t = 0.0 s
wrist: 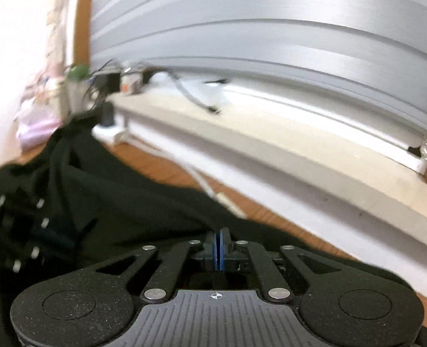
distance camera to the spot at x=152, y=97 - 41.9 centimeters
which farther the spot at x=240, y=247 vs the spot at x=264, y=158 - The spot at x=264, y=158
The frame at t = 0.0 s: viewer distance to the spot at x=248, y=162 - 29.9 centimeters
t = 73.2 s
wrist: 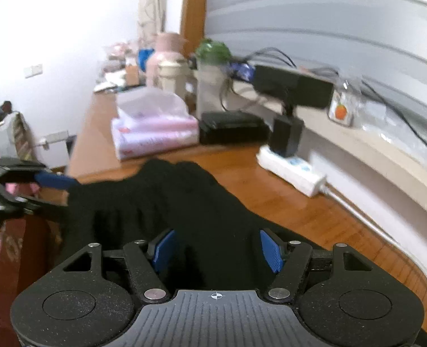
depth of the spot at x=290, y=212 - 27.8 centimeters
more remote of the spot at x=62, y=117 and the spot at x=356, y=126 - The spot at x=62, y=117
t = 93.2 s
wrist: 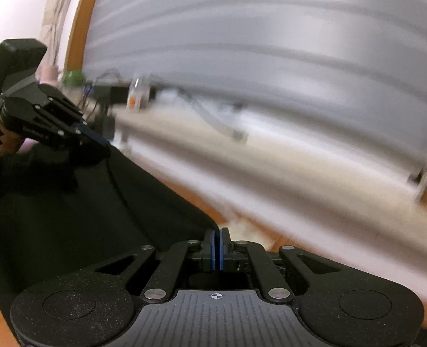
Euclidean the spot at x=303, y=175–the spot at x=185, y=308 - 20.4 centimeters
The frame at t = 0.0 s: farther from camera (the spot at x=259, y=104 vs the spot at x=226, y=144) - The spot at x=259, y=104
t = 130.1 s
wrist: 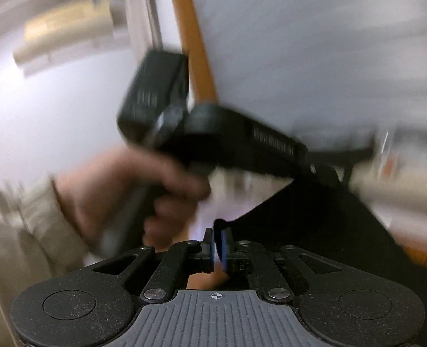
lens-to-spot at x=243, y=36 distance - 65.3 centimeters
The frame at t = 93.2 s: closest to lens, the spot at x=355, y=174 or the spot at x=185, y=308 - The spot at x=185, y=308
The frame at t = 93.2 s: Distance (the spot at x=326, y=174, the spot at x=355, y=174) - 7.4 centimeters
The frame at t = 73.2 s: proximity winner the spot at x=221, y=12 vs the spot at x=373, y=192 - The spot at x=373, y=192
